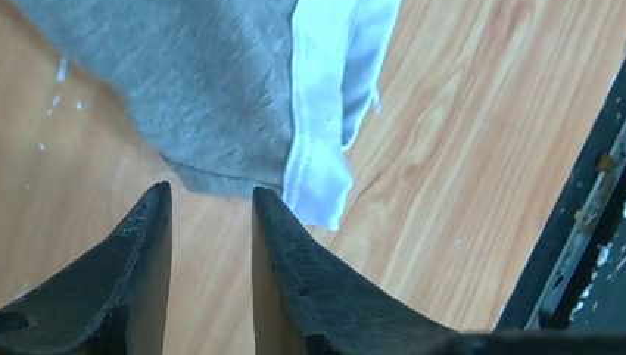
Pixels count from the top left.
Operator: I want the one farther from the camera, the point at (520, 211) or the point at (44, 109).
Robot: the point at (520, 211)
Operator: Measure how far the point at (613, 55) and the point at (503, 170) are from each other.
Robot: 6.7 cm
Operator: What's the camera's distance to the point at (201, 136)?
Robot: 19.3 cm
